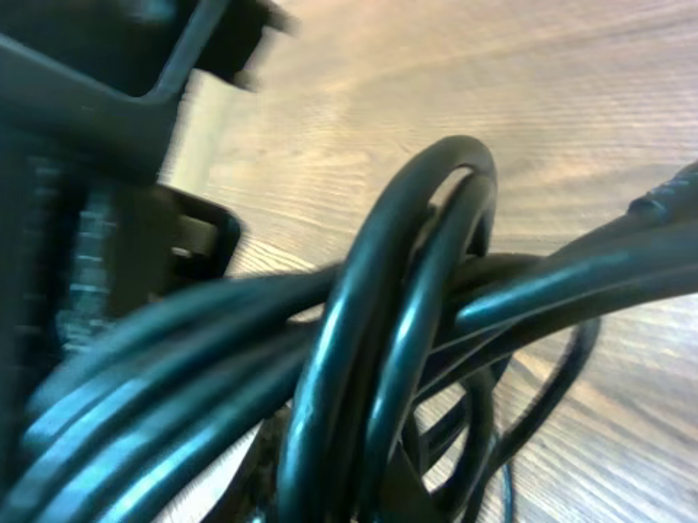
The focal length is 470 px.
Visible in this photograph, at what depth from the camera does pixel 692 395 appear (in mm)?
210

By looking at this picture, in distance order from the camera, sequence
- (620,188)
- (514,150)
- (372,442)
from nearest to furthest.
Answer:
(372,442), (620,188), (514,150)

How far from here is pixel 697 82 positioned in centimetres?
24.7

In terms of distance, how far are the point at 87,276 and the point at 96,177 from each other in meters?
0.029

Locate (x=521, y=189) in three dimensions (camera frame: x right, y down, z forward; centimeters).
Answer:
(11.4, -4.8, 31.3)

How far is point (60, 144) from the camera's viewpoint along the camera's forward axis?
0.097 m

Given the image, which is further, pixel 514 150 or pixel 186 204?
pixel 514 150

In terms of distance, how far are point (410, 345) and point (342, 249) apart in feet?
1.272

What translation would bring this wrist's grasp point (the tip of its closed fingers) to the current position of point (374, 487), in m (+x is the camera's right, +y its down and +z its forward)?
(0.004, -0.004, -0.032)

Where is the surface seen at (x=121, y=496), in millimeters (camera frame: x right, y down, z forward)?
(-27, 28, 55)

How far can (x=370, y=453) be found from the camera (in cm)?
6.0

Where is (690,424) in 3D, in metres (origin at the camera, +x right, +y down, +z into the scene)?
(0.151, 0.072, 0.208)

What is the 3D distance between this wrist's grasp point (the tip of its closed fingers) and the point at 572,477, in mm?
199

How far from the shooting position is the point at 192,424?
60 mm

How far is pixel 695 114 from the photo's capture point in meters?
0.243

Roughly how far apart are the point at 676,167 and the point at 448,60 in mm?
226

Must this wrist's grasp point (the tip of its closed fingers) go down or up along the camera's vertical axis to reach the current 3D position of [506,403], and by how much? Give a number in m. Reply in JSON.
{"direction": "down", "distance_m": 0.049}

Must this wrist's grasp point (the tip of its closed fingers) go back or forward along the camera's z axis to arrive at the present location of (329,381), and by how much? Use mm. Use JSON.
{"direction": "back", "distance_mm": 37}

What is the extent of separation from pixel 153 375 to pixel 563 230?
27.1cm

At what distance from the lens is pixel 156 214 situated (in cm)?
10.5

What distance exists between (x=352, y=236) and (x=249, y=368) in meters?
0.381

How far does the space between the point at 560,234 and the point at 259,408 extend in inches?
10.29

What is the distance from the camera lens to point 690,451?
0.206m

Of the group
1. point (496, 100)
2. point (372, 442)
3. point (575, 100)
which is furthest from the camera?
point (496, 100)

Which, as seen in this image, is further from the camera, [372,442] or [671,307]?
[671,307]

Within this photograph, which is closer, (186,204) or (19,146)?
(19,146)

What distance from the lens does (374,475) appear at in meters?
0.064
